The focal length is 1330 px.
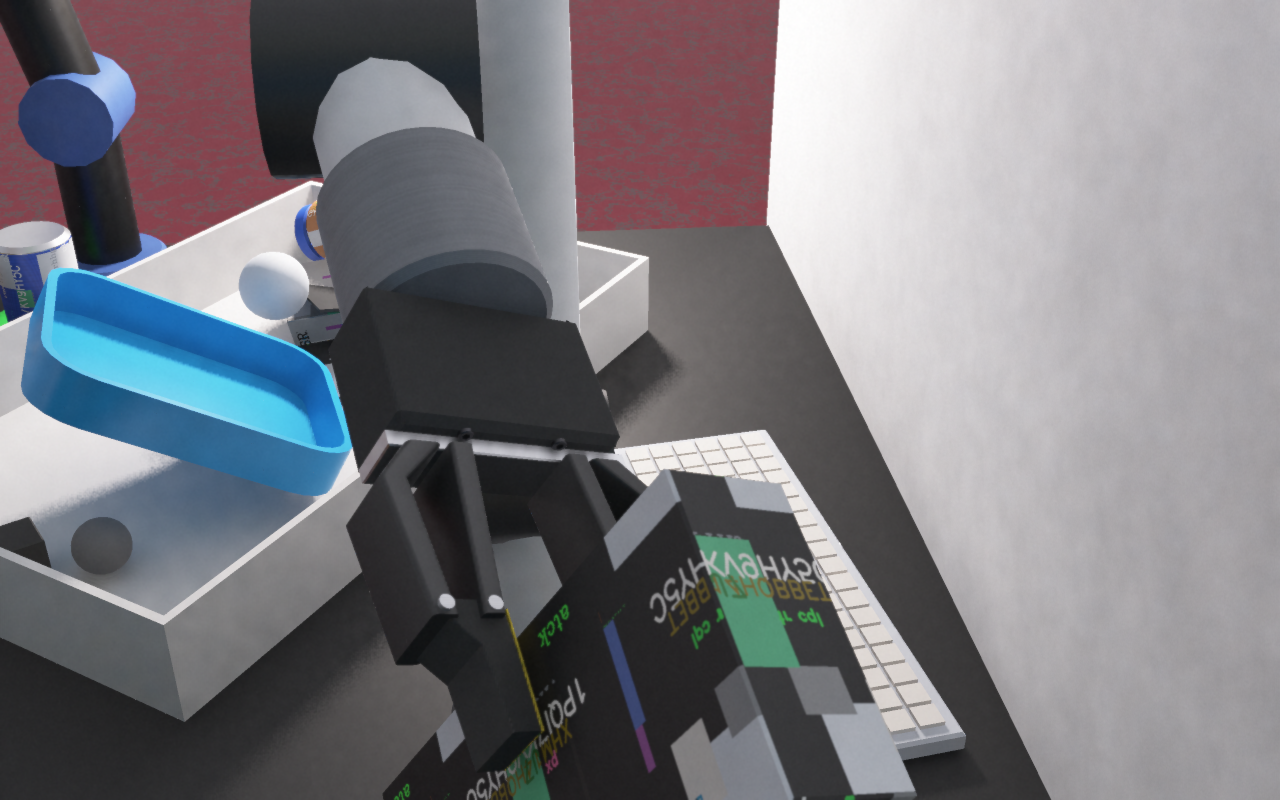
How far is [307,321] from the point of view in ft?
3.86

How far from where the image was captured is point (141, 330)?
1.05m

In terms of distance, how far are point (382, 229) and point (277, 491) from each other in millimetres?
626

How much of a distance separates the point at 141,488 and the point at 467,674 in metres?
0.74

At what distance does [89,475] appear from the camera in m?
1.03

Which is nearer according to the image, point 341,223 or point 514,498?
point 341,223

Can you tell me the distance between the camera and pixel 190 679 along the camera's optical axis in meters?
0.80

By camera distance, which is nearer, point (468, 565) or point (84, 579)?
point (468, 565)

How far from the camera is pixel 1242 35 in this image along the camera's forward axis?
1.738ft

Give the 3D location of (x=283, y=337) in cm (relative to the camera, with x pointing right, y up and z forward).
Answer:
(-33.2, 5.8, 124.0)

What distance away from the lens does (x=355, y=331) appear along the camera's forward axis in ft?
1.38

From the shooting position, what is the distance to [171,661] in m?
0.78

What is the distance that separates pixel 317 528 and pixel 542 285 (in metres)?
0.48

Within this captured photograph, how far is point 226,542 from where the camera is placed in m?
0.96

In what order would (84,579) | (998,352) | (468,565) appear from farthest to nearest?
(84,579), (998,352), (468,565)

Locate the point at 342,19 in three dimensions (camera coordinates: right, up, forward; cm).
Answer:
(-11.0, 14.1, 49.3)

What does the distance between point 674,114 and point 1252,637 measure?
11.855 ft
